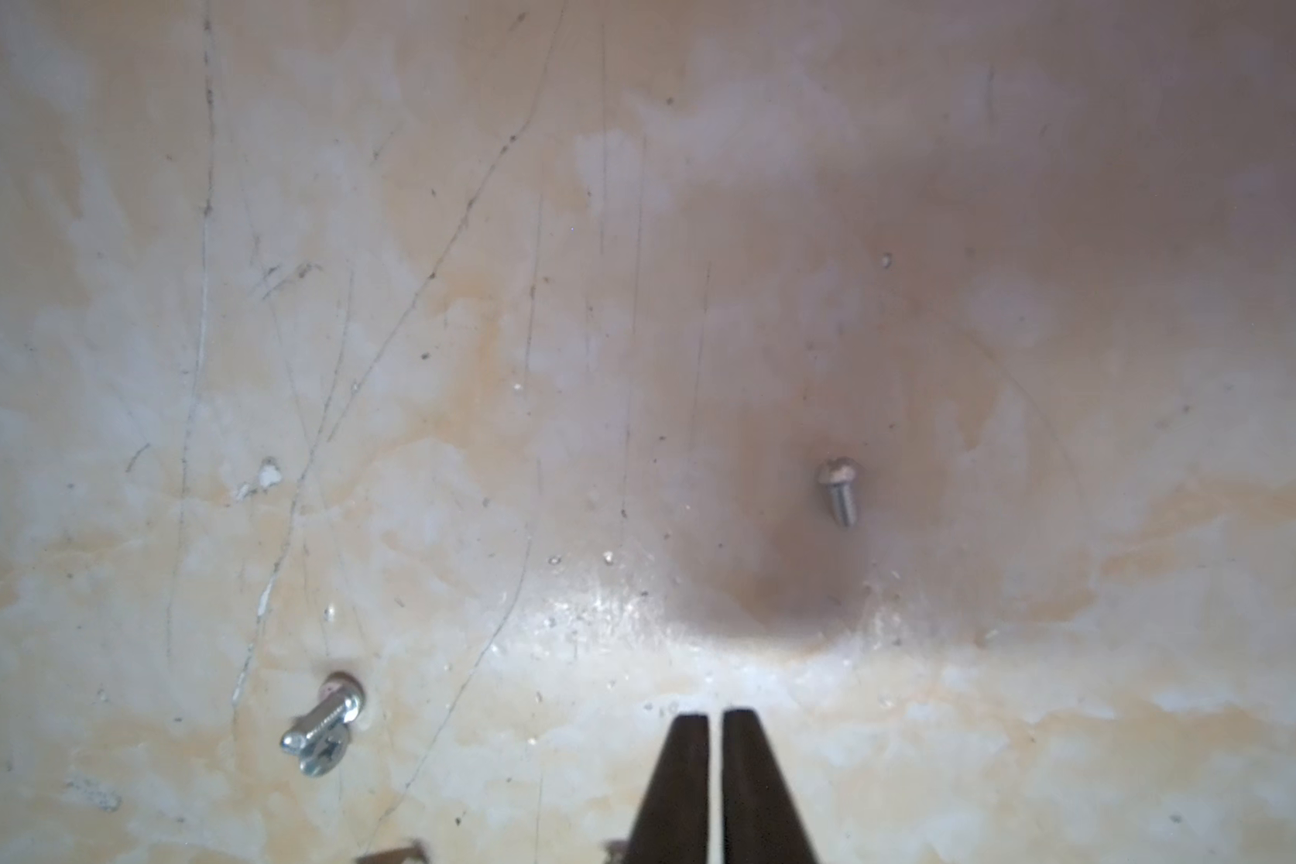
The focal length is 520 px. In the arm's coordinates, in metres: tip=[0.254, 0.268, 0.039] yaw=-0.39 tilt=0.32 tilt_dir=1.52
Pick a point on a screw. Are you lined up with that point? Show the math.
Screw: at (835, 475)
Going straight down, the gripper lands at: (724, 658)
Error right in the image ≈ 0.024 m
Error up in the image ≈ 0.043 m
Image right, in the arm's axes = (cos(yaw), sin(yaw)) = (cos(-0.39), sin(-0.39)) = (0.925, -0.380)
Image up, in the arm's axes = (-sin(yaw), cos(yaw)) = (0.380, 0.925)
Move = error right × image right + error up × image up = 0.024 × (0.925, -0.380) + 0.043 × (0.380, 0.925) = (0.039, 0.031) m
Target = tip + move = (0.254, 0.268) + (0.039, 0.031) = (0.293, 0.299) m
Distance to move = √(0.039² + 0.031²) = 0.050 m
Lined up (within 0.02 m)? 0.050 ≥ 0.02, so no
